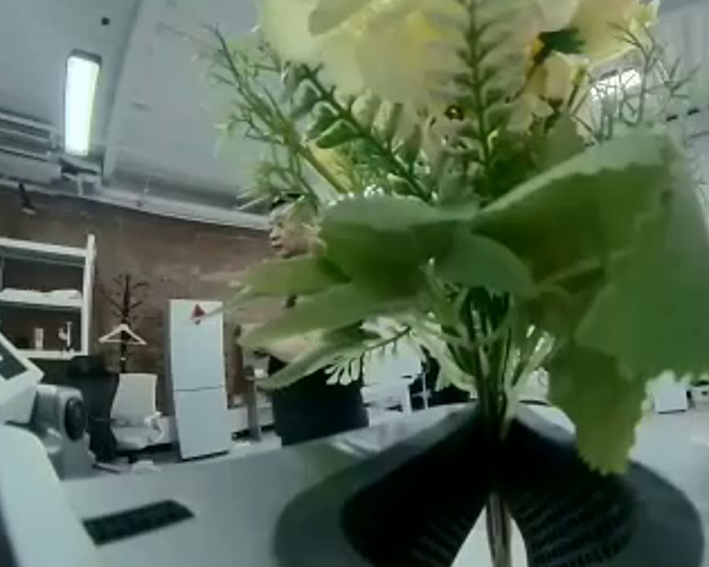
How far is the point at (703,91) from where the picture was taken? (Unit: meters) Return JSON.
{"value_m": 1.51}
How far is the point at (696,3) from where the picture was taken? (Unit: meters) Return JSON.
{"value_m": 0.78}
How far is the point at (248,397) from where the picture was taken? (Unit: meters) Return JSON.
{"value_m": 4.09}
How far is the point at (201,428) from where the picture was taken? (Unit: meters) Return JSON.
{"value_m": 3.32}
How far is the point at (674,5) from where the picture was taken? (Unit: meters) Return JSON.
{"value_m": 0.89}
